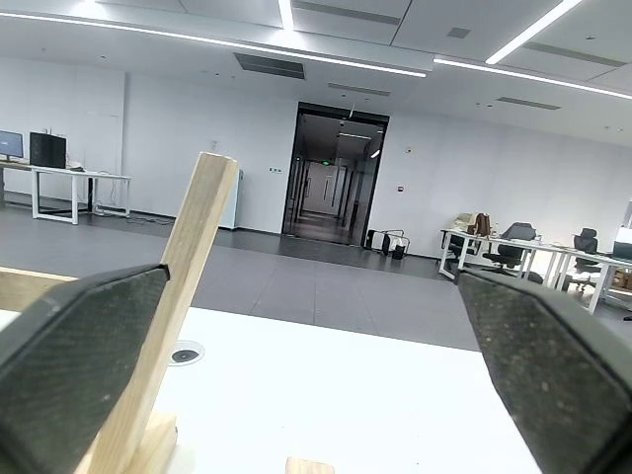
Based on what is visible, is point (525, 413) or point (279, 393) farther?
point (279, 393)

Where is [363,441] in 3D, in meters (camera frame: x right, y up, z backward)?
(0.045, -0.172, -0.276)

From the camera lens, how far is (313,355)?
40.4 cm

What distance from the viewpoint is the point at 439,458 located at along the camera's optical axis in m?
0.270

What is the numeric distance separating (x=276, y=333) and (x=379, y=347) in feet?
0.525

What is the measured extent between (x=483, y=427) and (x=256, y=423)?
237 millimetres

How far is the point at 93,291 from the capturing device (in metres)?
0.062

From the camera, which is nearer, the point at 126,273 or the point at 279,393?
the point at 126,273

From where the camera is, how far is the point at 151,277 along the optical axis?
0.280 feet

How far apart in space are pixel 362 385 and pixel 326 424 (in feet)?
0.268

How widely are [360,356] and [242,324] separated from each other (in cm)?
18.4

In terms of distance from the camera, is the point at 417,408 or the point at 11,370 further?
the point at 417,408

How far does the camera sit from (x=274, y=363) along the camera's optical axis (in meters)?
0.373

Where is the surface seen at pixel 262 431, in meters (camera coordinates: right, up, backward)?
(-0.047, -0.159, -0.270)

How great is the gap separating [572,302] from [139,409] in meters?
0.230

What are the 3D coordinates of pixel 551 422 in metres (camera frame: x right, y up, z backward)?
(0.046, -0.032, -0.057)

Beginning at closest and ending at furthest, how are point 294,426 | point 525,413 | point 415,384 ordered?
point 525,413 < point 294,426 < point 415,384

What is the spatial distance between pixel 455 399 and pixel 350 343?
0.155 meters

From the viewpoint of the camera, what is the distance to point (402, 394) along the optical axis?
0.354 metres

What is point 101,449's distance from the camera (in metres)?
0.191

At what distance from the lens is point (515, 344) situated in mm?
68

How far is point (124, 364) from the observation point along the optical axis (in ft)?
0.247

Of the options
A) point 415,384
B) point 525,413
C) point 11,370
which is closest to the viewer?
point 11,370
